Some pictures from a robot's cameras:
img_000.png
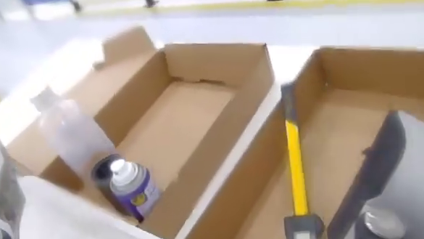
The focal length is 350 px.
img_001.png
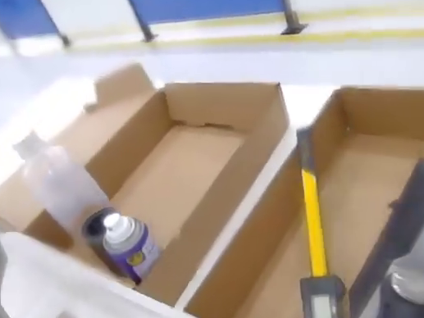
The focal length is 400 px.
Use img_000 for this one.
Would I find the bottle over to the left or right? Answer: left
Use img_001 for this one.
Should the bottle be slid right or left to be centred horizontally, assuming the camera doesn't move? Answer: right
